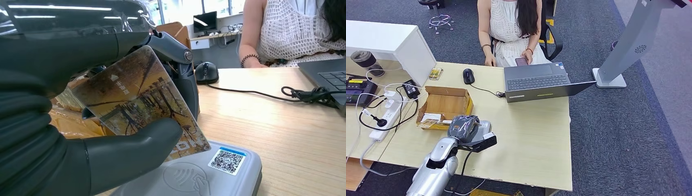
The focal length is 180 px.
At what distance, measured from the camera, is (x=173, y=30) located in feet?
0.719
